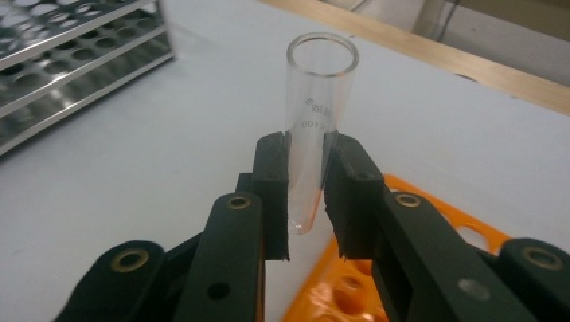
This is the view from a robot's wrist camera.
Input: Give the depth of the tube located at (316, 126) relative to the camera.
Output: 7.2 cm
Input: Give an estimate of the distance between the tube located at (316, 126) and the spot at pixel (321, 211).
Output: 15.9 cm
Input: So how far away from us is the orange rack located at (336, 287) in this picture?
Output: 14.6 cm
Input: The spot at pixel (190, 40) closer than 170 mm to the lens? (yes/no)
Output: no
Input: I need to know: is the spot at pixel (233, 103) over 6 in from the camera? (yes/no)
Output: yes
